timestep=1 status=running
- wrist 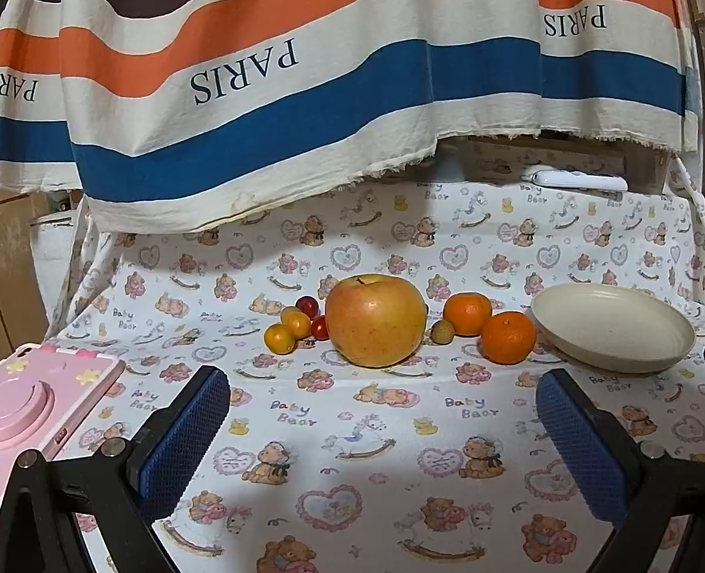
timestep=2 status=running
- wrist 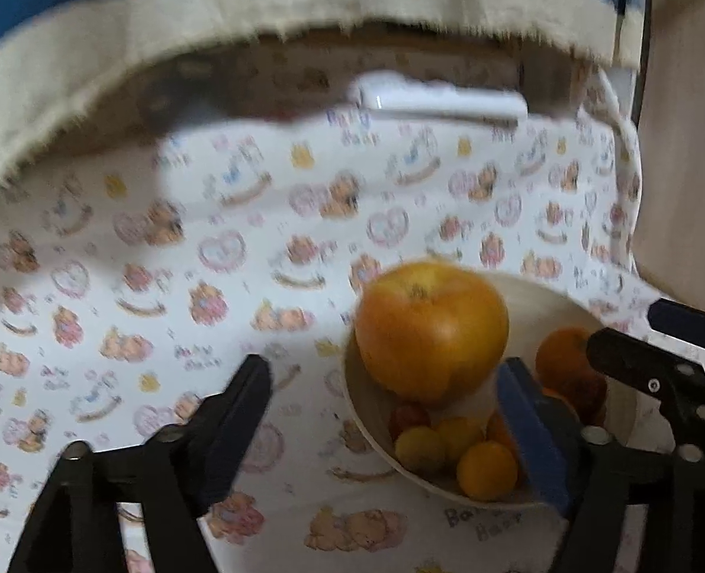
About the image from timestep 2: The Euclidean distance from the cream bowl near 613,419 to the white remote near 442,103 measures 250 millimetres.
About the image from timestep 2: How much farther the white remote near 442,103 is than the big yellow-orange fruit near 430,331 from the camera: 74 millimetres.
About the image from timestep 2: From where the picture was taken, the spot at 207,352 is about 252 millimetres away.
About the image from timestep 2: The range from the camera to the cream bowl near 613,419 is 172 millimetres.
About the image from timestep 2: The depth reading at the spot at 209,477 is 67 millimetres.
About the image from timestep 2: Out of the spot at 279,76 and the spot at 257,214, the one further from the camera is the spot at 279,76.
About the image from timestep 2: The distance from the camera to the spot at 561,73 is 280 millimetres.
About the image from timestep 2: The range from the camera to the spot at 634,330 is 266 millimetres.
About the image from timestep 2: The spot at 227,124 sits 222 millimetres from the camera.
